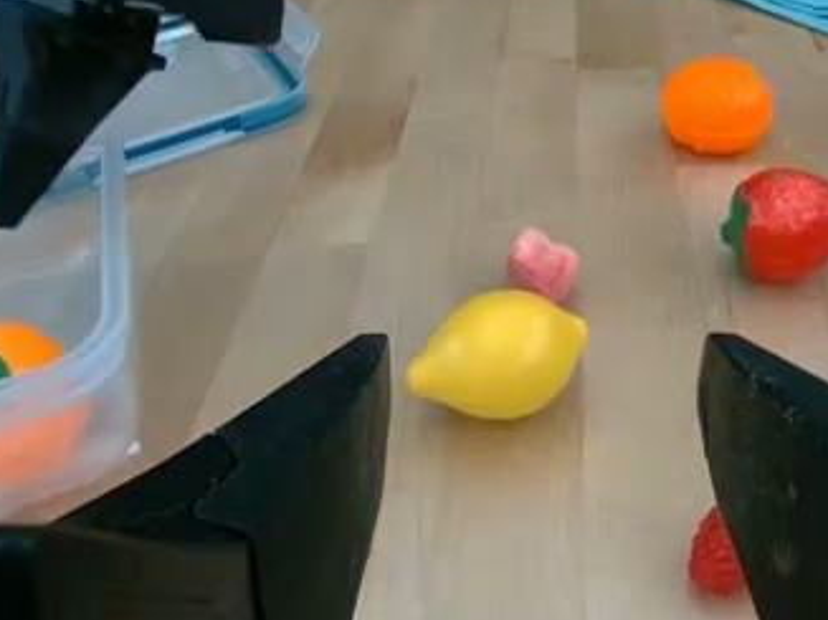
Someone faces the lens and wants the strawberry @ [791, 223]. Starting from the yellow fruit @ [495, 368], which way should they reach, their left or right?
Answer:
Left
With a depth crop keeping only points farther than some threshold, which of the orange fruit @ [712, 94] or the yellow fruit @ [495, 368] could be kept while the other is removed?
Answer:
The orange fruit
To centre the strawberry @ [791, 223] in a zoomed-in view, which direction should the view window pan, right or left?
Answer:
Right
To nest the yellow fruit @ [495, 368] onto the orange fruit @ [712, 94], which horizontal direction must the yellow fruit @ [495, 368] move as the camera sees it: right or left?
Answer:
Right
